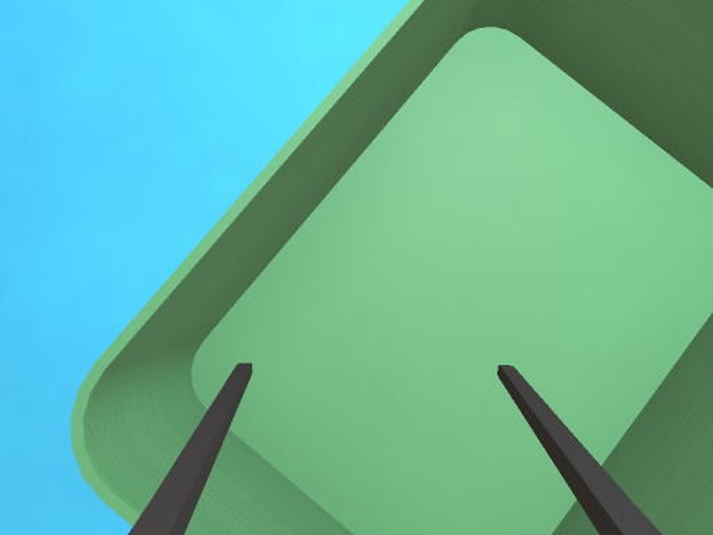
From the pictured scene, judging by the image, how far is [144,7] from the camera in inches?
8.46

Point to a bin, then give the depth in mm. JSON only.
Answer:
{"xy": [443, 276], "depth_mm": 204}

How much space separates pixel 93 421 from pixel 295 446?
9.9 cm

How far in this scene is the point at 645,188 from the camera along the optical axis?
0.692 feet

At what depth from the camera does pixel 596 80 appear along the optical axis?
0.20m

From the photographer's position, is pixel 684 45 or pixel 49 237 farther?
pixel 49 237

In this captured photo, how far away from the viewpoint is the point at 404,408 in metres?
0.20

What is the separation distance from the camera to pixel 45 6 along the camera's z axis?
8.40 inches

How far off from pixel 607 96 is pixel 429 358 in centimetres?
16.4

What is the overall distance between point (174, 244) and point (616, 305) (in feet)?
0.75

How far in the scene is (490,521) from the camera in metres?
0.20

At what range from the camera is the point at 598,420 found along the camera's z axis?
20.1 centimetres

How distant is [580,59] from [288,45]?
0.492 feet

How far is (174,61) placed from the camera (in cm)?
21.3

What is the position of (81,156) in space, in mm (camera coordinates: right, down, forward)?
(-142, -57, 207)

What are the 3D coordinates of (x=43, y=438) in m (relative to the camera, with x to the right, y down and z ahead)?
(-0.153, 0.083, 0.196)

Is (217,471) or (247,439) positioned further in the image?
(247,439)
